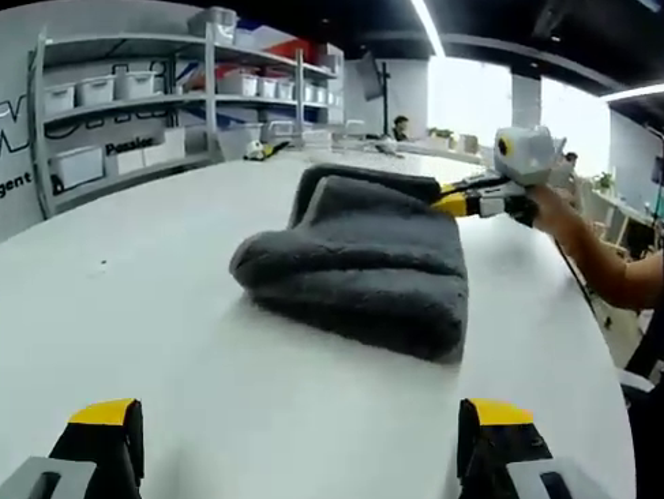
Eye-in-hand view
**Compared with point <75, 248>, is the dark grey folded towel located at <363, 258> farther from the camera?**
no

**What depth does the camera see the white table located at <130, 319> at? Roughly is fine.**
I'd estimate 20 cm.

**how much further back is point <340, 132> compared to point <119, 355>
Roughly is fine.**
About 103 cm further away.

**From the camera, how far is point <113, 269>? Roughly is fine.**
Around 29 cm.

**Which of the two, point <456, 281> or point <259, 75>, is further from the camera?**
Point <259, 75> is the farther one.

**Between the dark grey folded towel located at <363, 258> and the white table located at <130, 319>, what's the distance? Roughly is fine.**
Best guess: 21 cm.

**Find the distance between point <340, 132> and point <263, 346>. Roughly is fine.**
About 116 cm, straight-line.

